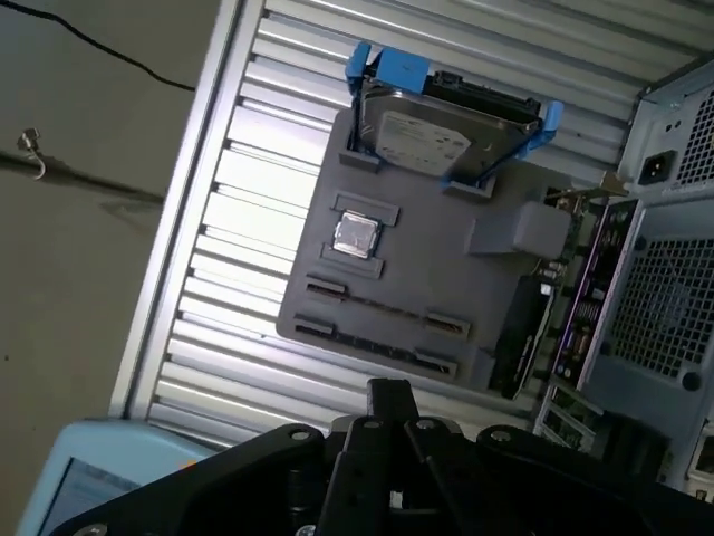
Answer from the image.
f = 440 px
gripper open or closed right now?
The gripper looks closed.

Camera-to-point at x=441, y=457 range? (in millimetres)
96mm or so.

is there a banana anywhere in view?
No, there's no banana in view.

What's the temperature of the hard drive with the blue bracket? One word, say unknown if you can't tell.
Unknown

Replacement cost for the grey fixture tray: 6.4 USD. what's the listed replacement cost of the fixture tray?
The listed replacement cost is 6.4 USD.

